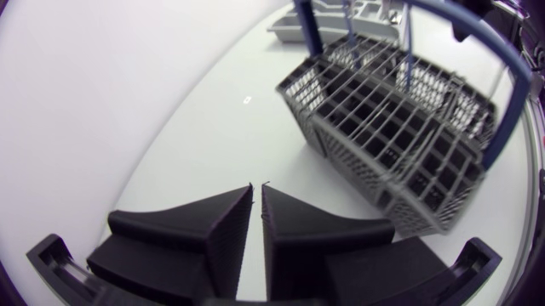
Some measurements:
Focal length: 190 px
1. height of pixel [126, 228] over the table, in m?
Approx. 0.228 meters.
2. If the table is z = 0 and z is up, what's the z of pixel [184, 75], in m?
Approx. 0.051 meters.
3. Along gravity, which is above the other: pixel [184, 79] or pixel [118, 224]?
Pixel [118, 224].
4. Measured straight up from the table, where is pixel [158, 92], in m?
Approx. 0.080 meters.
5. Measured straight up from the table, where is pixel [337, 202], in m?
Approx. 0.000 meters.
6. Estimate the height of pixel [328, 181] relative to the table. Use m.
Approx. 0.000 meters.
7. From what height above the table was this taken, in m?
Approx. 0.253 meters.
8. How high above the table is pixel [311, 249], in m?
Approx. 0.205 meters.
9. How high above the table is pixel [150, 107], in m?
Approx. 0.072 meters.
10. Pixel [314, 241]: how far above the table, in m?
Approx. 0.208 meters.
